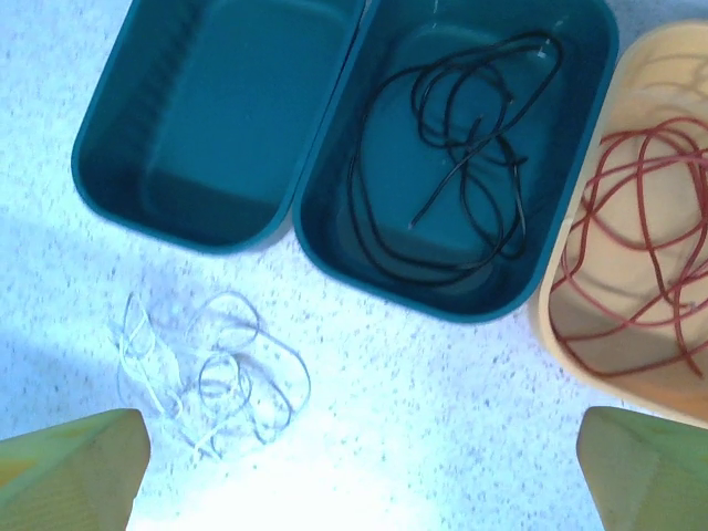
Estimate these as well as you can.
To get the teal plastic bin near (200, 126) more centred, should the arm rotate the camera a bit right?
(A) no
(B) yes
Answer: (A)
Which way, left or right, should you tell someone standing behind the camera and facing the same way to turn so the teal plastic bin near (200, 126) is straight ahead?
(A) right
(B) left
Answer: (B)
